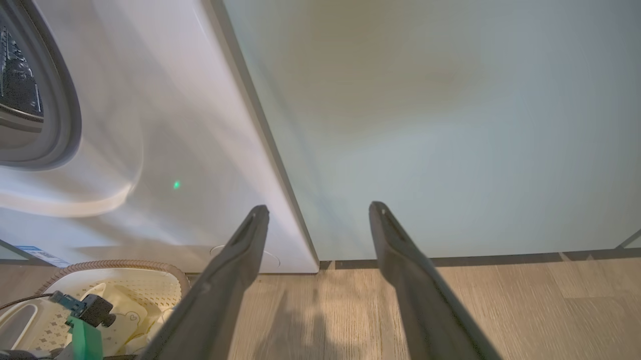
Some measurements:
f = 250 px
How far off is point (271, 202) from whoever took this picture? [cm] 25.9cm.
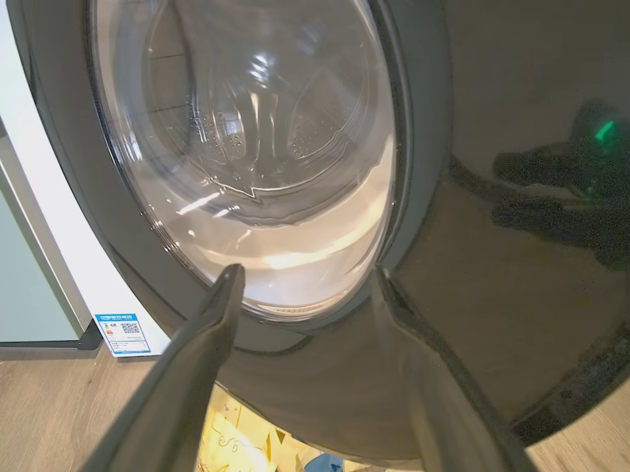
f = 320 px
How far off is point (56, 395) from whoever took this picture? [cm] 56.0cm.
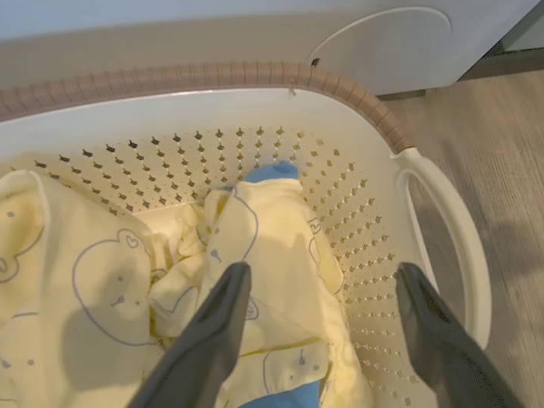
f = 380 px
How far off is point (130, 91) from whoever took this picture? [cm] 20.3cm.
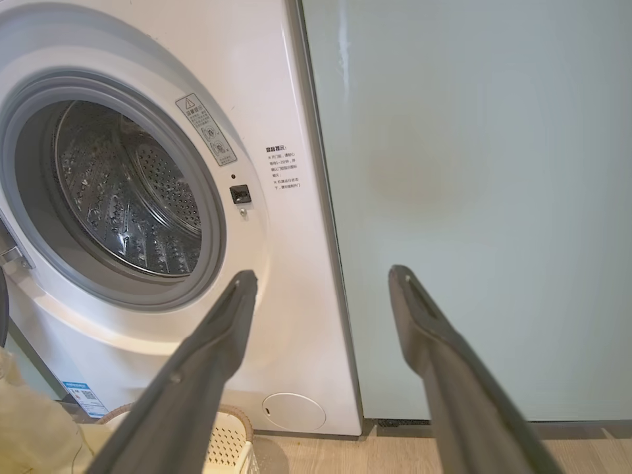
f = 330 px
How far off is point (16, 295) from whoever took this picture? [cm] 52.4cm.
